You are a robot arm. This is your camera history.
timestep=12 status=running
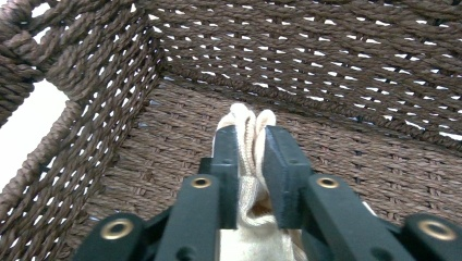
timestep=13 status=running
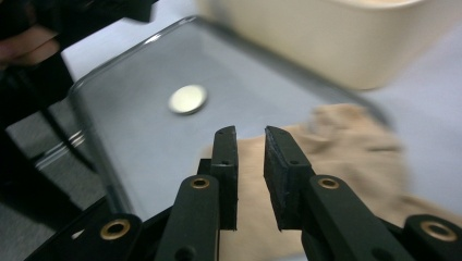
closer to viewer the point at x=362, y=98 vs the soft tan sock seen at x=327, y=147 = soft tan sock seen at x=327, y=147
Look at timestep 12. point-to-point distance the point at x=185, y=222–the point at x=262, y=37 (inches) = 5.6
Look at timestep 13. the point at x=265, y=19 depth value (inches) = 8.8
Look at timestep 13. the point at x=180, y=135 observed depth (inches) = 8.3
